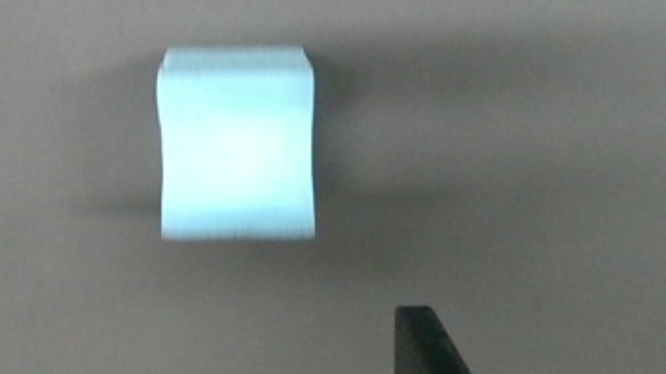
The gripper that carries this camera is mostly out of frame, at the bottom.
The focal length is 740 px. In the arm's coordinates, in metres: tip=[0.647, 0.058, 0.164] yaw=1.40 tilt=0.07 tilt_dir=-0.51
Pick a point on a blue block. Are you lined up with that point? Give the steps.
Blue block: pixel (238, 143)
Spot straight below the gripper: (208, 202)
Offset right in the picture ≈ 0.011 m
Offset up in the picture ≈ 0.022 m
Picture right, in the arm's axes = (cos(yaw), sin(yaw)) = (cos(1.40), sin(1.40)) = (0.170, 0.985)
Picture up, in the arm's axes = (-sin(yaw), cos(yaw)) = (-0.985, 0.170)
Move = offset right × picture right + offset up × picture up = 0.011 × (0.170, 0.985) + 0.022 × (-0.985, 0.170) = (-0.020, 0.015) m
Goal = tip + move = (0.647, 0.058) + (-0.020, 0.015) = (0.627, 0.073) m
Length of the move = √((-0.020)² + 0.015²) = 0.025 m
Lined up (within 0.02 m)? 0.025 ≥ 0.02, so no
